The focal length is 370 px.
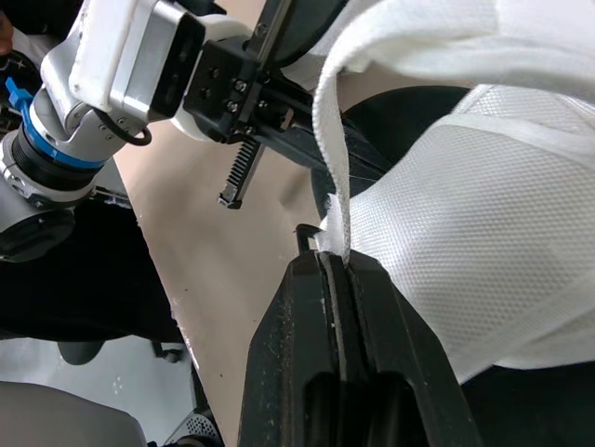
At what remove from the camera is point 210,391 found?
9.33 inches

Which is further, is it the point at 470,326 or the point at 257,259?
the point at 257,259

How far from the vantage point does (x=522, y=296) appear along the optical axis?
109 millimetres

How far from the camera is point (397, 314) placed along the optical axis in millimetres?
66

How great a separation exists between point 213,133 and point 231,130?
1.1 cm

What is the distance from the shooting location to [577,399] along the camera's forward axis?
12.6 cm

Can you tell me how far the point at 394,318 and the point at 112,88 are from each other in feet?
0.407

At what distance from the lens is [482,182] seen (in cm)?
12.9

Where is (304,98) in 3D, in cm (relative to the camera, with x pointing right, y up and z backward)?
(0.3, 6.2, -17.8)

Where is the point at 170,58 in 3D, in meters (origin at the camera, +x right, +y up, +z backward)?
(-0.046, 0.060, -0.131)

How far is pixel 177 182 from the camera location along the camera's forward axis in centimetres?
31.9

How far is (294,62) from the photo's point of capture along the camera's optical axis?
216mm

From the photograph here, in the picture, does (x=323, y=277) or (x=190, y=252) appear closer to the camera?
(x=323, y=277)

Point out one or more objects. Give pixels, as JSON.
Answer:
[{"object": "white strap", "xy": [334, 176]}]

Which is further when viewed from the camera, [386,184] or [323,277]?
[386,184]

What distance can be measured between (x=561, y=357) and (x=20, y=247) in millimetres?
349

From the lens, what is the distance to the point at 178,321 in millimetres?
276

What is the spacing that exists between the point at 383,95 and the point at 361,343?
0.146m
